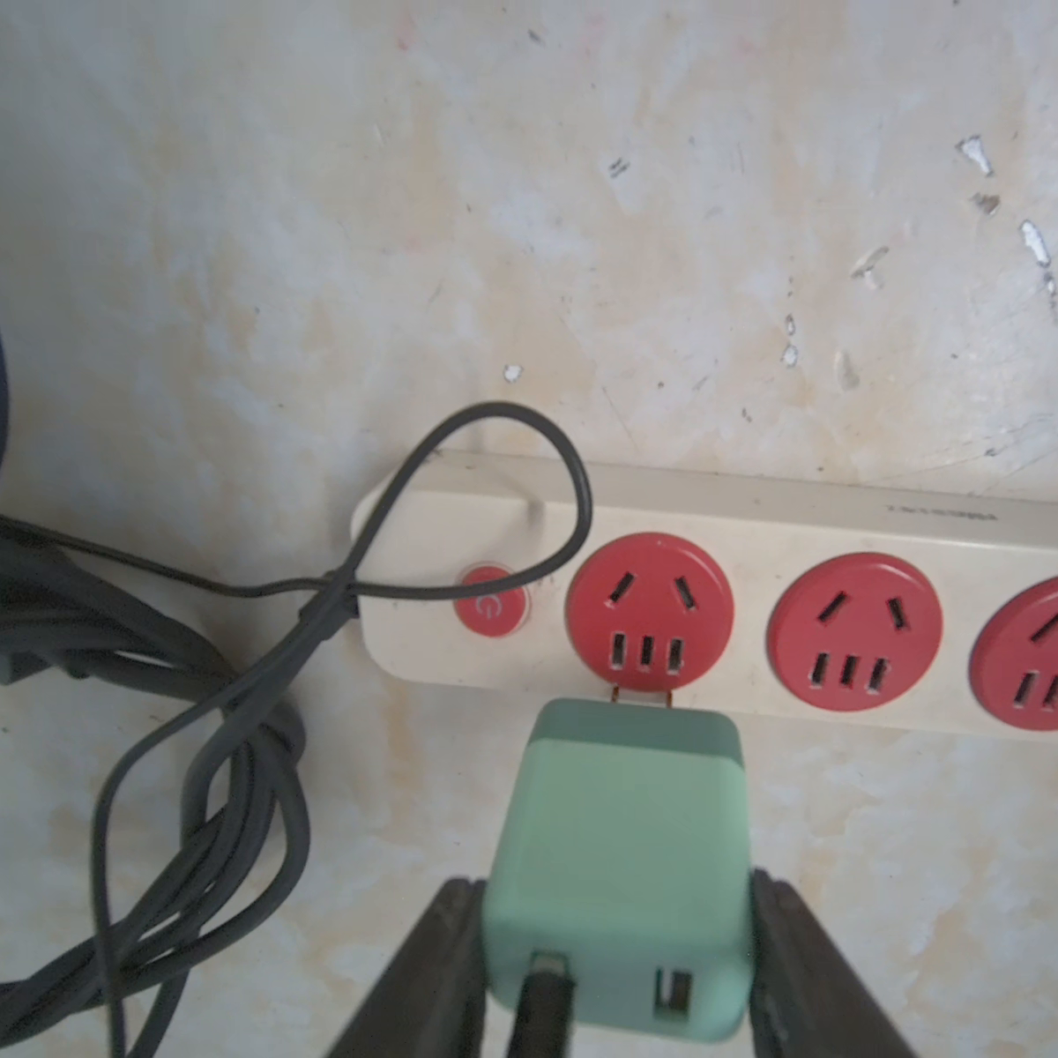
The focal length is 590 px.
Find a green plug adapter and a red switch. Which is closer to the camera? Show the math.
Green plug adapter: pixel (616, 890), depth ≈ 8.4 cm
Red switch: pixel (493, 614), depth ≈ 13.2 cm
Comparison: 8.4 < 13.2
Answer: green plug adapter
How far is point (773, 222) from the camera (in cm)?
12.4
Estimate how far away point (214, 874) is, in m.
0.183
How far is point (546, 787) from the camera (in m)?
0.097
